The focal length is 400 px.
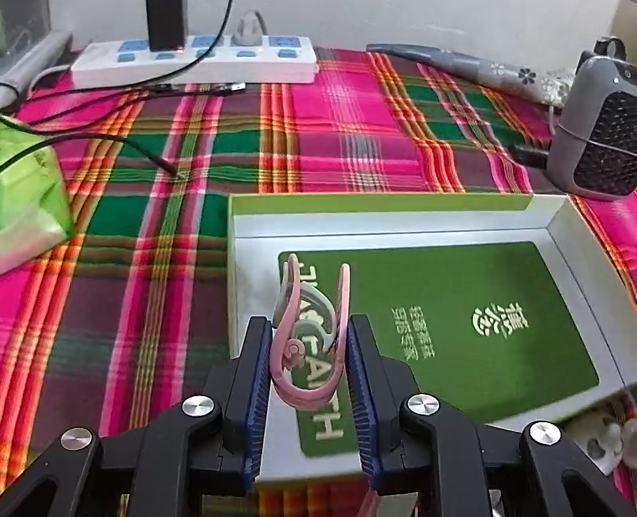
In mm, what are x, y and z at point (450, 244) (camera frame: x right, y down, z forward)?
(87, -8, 254)

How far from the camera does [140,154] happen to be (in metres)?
0.277

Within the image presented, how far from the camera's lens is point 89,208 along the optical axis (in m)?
0.236

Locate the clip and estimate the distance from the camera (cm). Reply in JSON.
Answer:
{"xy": [309, 348], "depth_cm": 11.6}

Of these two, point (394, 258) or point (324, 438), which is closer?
point (324, 438)

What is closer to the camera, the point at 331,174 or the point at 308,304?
the point at 308,304

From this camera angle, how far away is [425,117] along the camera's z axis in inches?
14.34

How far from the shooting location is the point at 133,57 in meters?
0.334

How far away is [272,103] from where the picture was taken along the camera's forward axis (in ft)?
1.126

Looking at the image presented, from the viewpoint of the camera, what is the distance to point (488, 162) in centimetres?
32.0

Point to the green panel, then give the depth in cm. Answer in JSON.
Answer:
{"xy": [469, 322], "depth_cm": 21.9}

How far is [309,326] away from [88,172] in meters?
0.232

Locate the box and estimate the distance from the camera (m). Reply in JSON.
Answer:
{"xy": [560, 218], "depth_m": 0.264}

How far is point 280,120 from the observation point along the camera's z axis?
0.325 meters

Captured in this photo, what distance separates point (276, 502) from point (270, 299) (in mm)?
105

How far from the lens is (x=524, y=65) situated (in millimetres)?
612

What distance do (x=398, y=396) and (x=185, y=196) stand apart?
0.688ft

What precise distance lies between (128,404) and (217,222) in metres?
0.122

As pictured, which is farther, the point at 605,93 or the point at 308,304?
the point at 605,93

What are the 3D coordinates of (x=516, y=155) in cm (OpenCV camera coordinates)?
(19.1, -9.5, 34.4)
